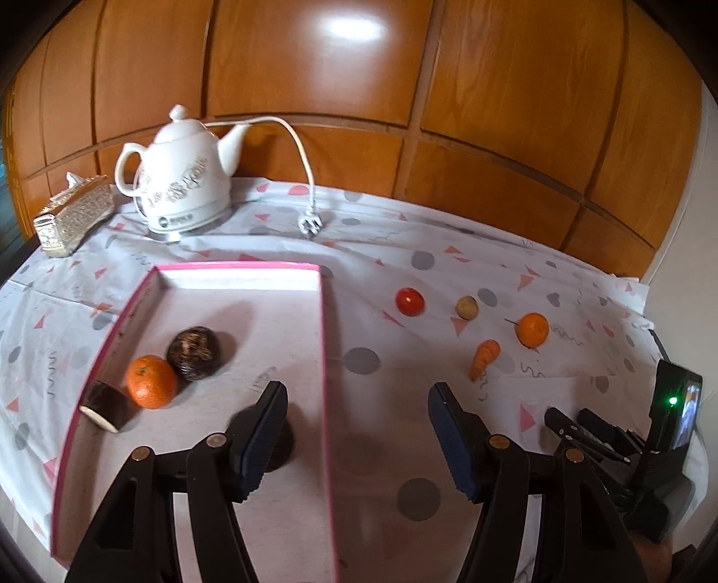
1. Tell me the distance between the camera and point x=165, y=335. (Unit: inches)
8.2 inches.
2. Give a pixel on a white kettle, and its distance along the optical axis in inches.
x=179, y=184, 11.1 inches
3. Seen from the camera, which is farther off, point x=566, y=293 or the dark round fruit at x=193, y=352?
Point x=566, y=293.
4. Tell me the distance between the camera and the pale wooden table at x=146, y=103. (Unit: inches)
Not in this picture.
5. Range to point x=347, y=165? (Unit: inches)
16.7 inches.
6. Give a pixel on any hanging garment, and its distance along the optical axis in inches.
Not in view.
